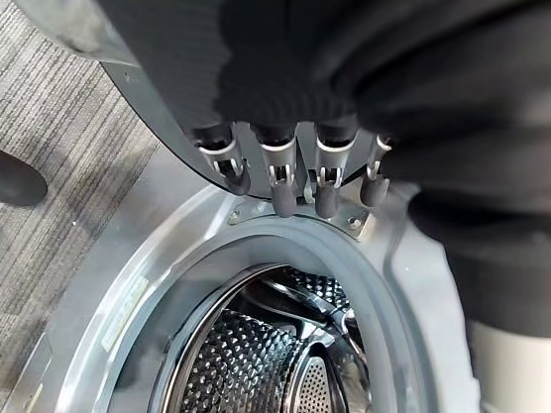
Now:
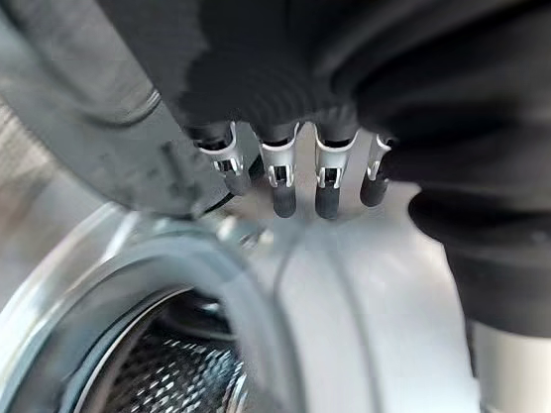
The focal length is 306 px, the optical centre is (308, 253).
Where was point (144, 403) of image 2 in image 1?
[221, 369]
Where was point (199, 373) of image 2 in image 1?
[266, 348]
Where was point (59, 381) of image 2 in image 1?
[163, 343]
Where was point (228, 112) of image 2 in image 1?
on the gripper
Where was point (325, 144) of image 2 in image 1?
on the gripper
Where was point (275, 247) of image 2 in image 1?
[382, 228]
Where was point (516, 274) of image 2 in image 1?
on the gripper
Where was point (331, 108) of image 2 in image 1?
on the gripper
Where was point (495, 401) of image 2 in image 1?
on the gripper
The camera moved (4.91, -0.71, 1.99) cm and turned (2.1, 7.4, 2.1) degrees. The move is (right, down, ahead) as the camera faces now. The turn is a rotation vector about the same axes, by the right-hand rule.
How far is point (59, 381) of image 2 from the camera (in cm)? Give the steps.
Match in image 1: (163, 343)
Lens distortion: small
Corrected for the turn = (163, 343) rotated by (-2.1, -7.4, -2.1) degrees = (113, 369)
Disparity in x = 113 − 59 = 54 px
Pixels from centre = 113 − 308 = -195 px
Depth = (focal length × move right − pixels from centre × move ahead) ÷ disparity = (306 × 4.91 − (-195) × 1.99) ÷ 54 = (1502.46 − (-388.05)) ÷ 54 = 1890.51 ÷ 54 = 35.0 cm
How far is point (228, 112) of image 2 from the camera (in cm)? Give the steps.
Match in image 1: it moves with the camera, so can't triangulate
Depth ≈ 8.7 cm
